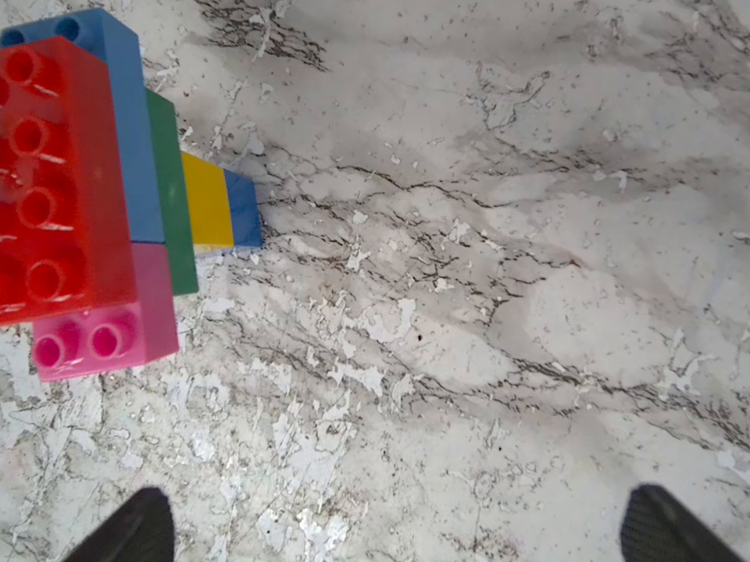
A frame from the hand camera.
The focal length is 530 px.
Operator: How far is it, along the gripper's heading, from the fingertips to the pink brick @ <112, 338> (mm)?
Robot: around 51 mm
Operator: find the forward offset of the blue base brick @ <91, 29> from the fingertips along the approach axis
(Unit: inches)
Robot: around 3.6 in
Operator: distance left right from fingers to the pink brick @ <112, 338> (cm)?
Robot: 7.5 cm left
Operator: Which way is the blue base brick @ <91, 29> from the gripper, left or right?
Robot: left
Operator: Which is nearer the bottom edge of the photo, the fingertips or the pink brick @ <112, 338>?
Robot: the fingertips
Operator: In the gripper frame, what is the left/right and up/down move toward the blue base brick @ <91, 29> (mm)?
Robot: 84 mm left / 68 mm up
